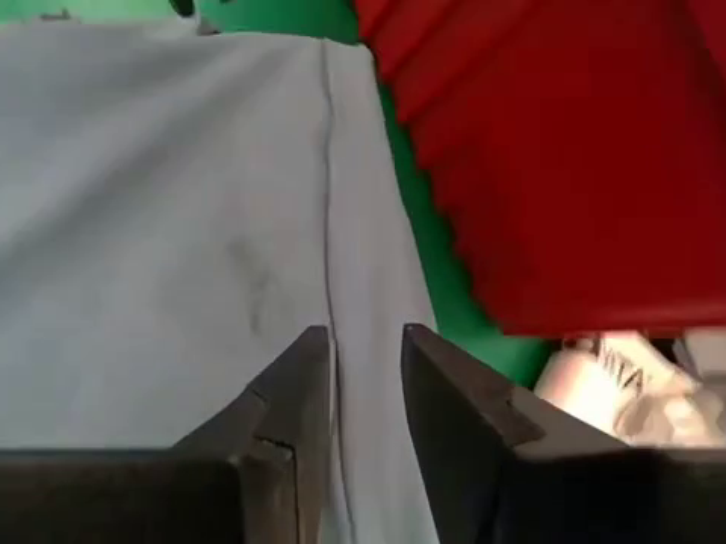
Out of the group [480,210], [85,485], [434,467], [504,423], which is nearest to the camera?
[85,485]

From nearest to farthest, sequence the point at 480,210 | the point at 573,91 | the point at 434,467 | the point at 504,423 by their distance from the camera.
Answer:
the point at 504,423
the point at 434,467
the point at 573,91
the point at 480,210

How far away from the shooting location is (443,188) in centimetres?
32.1

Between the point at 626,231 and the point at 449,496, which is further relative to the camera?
the point at 626,231

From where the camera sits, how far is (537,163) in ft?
0.82

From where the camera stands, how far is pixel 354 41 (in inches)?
13.21

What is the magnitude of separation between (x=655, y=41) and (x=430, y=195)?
0.551ft

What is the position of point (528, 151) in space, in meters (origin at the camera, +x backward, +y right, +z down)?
(-0.252, 0.082, -0.060)

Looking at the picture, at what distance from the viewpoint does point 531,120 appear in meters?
0.24

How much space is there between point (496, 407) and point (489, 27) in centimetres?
22.6

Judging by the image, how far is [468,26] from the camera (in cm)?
25.4

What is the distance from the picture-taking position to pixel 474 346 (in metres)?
0.33

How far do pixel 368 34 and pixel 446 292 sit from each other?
179 mm

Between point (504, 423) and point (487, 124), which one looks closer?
point (504, 423)

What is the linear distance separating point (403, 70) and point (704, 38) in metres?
0.17

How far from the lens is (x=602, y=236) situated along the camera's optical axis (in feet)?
0.78

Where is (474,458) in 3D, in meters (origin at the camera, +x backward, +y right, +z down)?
(-0.076, 0.017, 0.028)

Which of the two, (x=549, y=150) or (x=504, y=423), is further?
(x=549, y=150)

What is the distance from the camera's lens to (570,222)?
24.9cm

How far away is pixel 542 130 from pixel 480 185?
0.06 metres

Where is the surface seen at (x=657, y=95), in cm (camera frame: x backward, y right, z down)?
(-19.2, 10.9, -6.6)

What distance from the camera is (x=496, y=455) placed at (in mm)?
68

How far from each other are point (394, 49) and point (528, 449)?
298 millimetres
